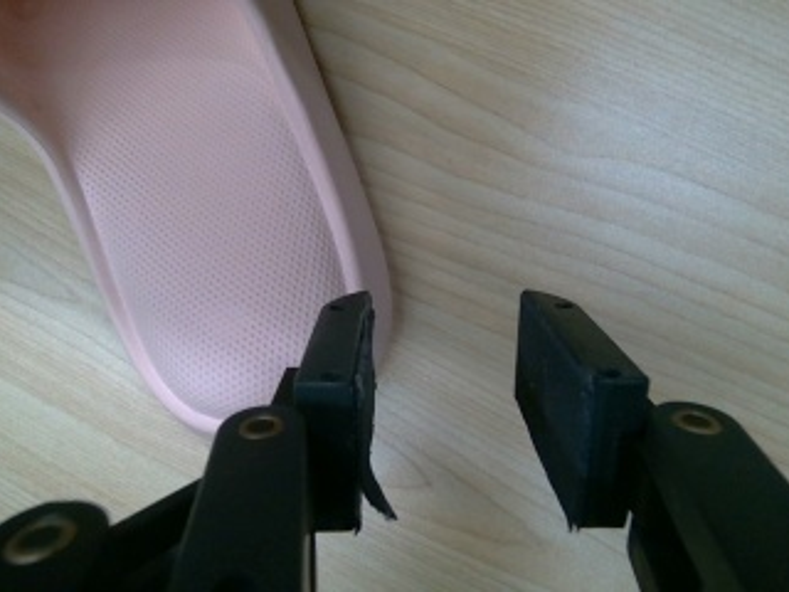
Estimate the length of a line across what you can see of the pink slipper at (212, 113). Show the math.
True size ~ 9.3 cm
Edge pixels: (70, 219), (306, 45)
Size in the image = sqrt((306 - 70)**2 + (219 - 45)**2) = 293 px
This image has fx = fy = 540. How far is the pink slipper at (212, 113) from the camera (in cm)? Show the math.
Depth = focal length * true size / size in the image = 540 * 9.3 / 293 = 17.1 cm
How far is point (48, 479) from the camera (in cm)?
19.2
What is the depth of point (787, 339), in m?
0.173
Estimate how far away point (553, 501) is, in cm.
17.7
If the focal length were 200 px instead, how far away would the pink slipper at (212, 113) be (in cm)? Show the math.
Depth = focal length * true size / size in the image = 200 * 9.3 / 293 = 6.3 cm
